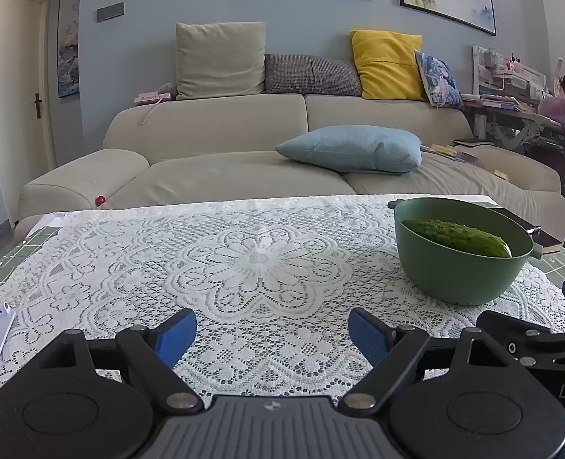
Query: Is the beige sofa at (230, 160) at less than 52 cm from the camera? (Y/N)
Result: N
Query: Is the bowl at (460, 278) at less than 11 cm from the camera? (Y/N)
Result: N
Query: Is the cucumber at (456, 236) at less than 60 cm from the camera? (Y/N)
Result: Y
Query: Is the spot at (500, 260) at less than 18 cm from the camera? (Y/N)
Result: N
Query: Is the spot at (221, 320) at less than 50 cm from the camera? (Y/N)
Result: Y
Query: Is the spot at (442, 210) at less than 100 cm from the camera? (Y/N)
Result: Y
